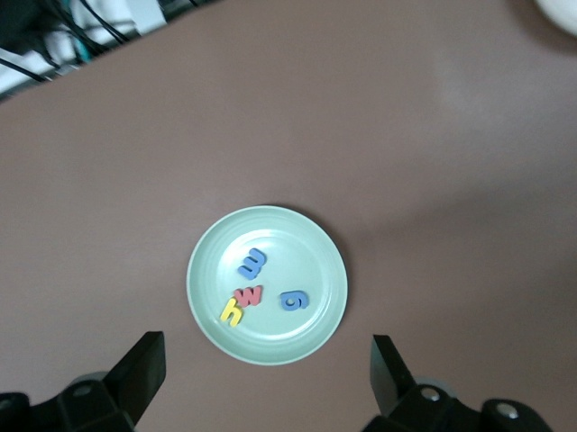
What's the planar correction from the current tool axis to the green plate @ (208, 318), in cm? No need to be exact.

left by 10, then down by 9

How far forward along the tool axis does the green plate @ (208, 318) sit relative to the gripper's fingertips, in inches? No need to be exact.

11

